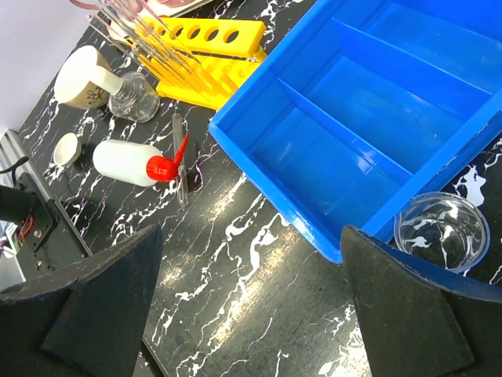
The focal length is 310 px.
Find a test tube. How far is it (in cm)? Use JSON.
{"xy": [178, 131], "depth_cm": 45.6}
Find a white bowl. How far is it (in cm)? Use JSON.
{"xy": [68, 148], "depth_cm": 57.2}
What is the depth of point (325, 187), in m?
0.329
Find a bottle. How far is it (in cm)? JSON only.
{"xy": [135, 101], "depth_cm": 46.9}
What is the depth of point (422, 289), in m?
0.077
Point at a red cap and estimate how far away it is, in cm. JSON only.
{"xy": [161, 168], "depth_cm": 40.5}
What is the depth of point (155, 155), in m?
0.424
